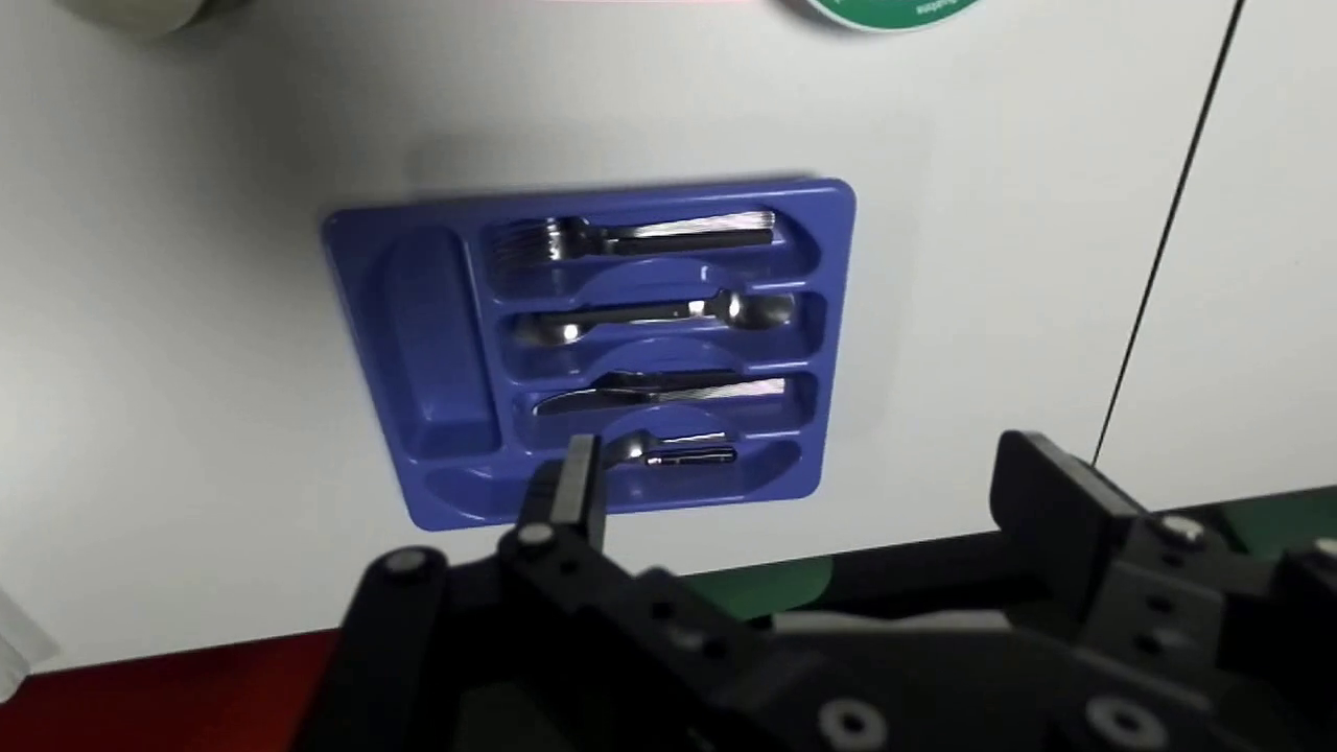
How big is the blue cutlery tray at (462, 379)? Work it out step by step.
True size ≈ 34.4 cm
Edges: (365, 371), (838, 333)
Size in pixels = √((838 - 365)² + (371 - 333)²) = 475 px
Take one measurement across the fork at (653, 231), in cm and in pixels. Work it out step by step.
True size ≈ 19.4 cm
Edges: (496, 245), (773, 221)
Size in pixels = √((773 - 496)² + (245 - 221)²) = 278 px
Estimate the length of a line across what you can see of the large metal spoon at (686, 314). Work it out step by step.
True size ≈ 20.9 cm
Edges: (516, 328), (795, 306)
Size in pixels = √((795 - 516)² + (328 - 306)²) = 280 px
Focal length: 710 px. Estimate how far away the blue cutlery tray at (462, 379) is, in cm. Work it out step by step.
Depth = focal length × true size / size in pixels = 710 × 34.4 / 475 = 51.4 cm
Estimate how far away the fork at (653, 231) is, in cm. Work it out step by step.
Depth = focal length × true size / size in pixels = 710 × 19.4 / 278 = 49.5 cm
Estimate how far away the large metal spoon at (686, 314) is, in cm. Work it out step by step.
Depth = focal length × true size / size in pixels = 710 × 20.9 / 280 = 53.0 cm
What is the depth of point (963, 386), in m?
0.614
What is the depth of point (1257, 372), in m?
0.632
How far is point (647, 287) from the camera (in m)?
0.529
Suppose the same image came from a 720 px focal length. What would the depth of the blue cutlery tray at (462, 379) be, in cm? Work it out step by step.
Depth = focal length × true size / size in pixels = 720 × 34.4 / 475 = 52.1 cm
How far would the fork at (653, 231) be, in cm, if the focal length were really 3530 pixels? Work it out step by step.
Depth = focal length × true size / size in pixels = 3530 × 19.4 / 278 = 246.3 cm
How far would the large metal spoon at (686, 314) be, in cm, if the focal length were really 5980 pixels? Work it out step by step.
Depth = focal length × true size / size in pixels = 5980 × 20.9 / 280 = 446.4 cm
